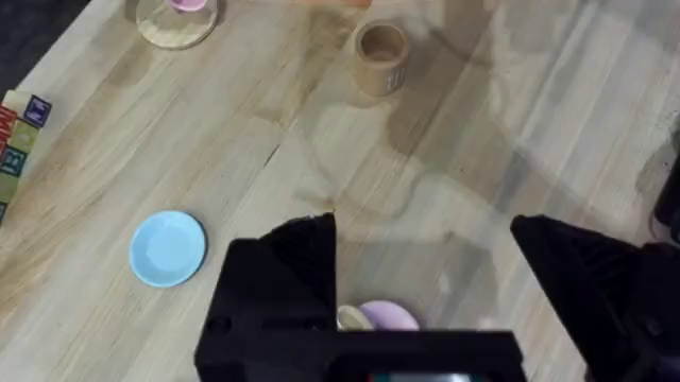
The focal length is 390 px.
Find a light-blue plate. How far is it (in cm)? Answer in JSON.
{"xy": [168, 239], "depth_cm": 40.6}
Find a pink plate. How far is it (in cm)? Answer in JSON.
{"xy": [388, 316], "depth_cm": 37.7}
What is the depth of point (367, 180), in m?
0.420
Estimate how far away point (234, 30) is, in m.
0.472
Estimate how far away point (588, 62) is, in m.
0.445
